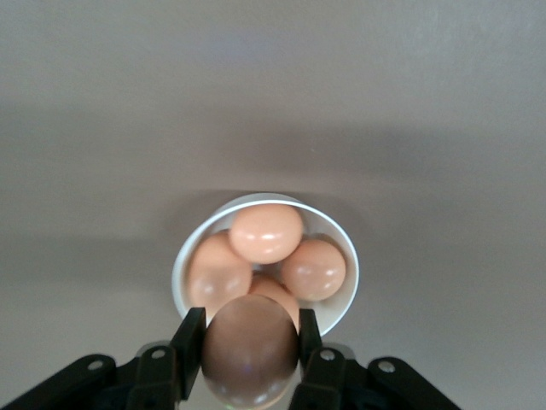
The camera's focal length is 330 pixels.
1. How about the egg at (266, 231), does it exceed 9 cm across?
No
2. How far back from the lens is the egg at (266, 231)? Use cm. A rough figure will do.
20
